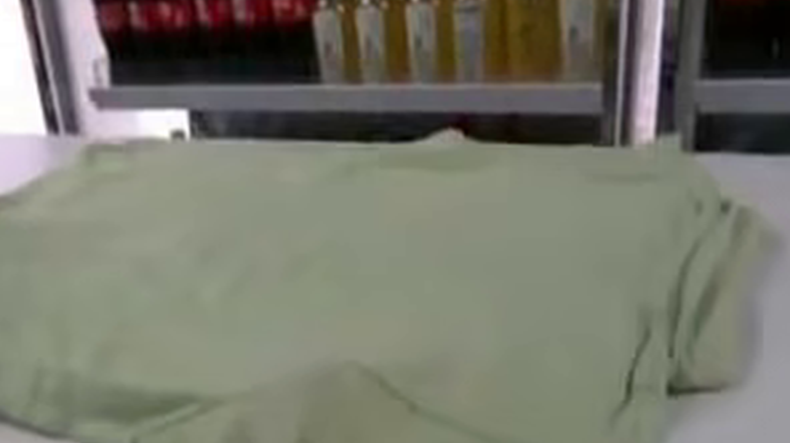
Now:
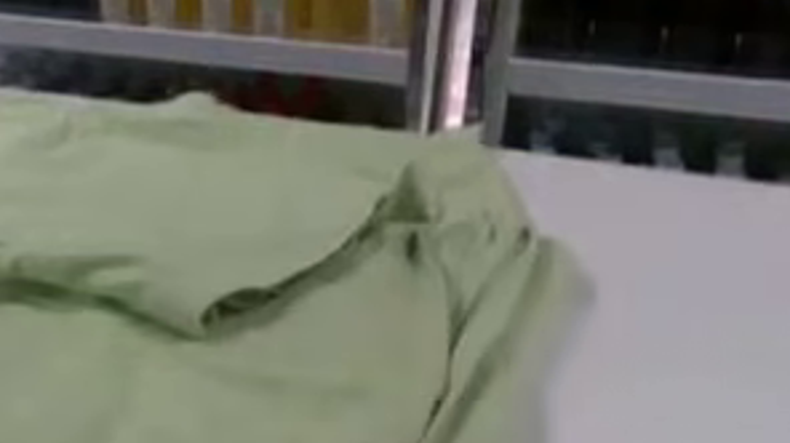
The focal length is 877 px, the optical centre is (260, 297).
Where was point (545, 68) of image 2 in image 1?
[733, 86]
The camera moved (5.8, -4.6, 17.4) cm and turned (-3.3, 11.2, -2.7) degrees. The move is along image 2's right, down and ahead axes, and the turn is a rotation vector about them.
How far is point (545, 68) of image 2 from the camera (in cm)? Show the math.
Same point in image 1: (733, 86)
Lens distortion: small
Corrected for the turn = (733, 86) rotated by (3.3, -11.2, 2.7) degrees = (545, 68)
Disparity in x = 545 − 545 = 0 px, too small to triangulate
Estimated depth ≈ 95.1 cm
